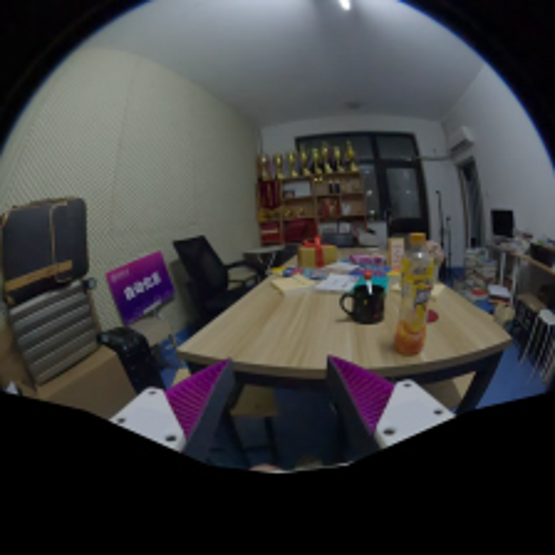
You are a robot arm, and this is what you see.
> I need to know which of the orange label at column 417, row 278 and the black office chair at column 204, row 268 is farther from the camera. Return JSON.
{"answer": "black office chair"}
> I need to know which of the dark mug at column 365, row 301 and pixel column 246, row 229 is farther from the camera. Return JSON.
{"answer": "pixel column 246, row 229"}
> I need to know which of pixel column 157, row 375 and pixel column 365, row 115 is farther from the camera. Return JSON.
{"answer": "pixel column 365, row 115"}
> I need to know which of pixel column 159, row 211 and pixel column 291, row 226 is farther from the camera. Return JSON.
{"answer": "pixel column 291, row 226"}
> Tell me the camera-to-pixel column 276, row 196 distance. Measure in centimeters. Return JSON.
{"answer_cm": 356}
